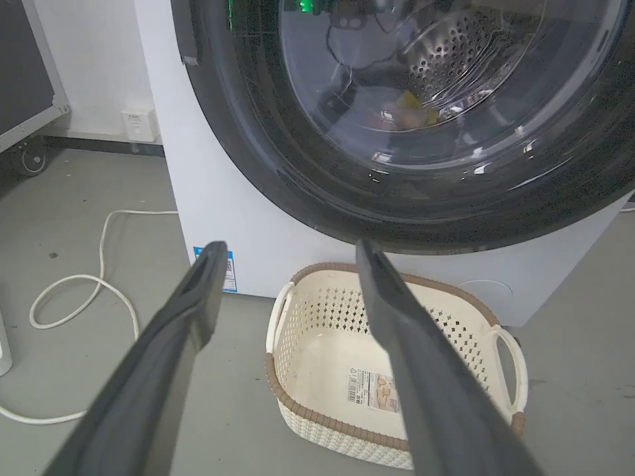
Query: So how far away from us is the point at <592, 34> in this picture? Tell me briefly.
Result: 302 millimeters.
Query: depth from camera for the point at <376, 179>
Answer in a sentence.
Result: I'd estimate 399 millimeters.
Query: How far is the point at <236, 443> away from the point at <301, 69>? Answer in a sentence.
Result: The distance is about 499 millimeters.
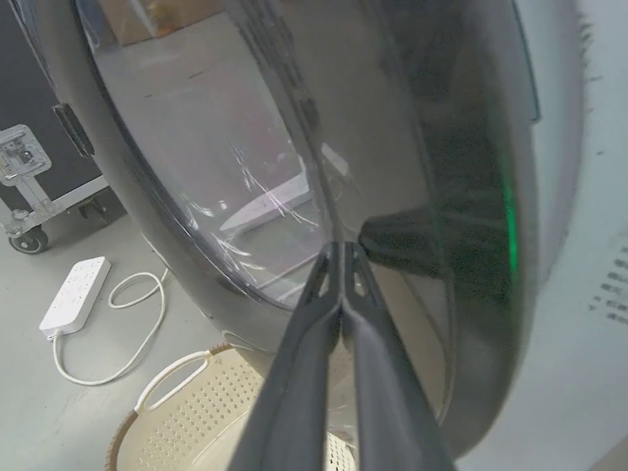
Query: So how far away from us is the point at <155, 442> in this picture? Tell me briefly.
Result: 477 millimeters.
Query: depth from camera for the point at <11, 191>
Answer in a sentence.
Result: I'd estimate 904 millimeters.
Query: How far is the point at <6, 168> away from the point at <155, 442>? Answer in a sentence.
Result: The distance is about 834 millimeters.
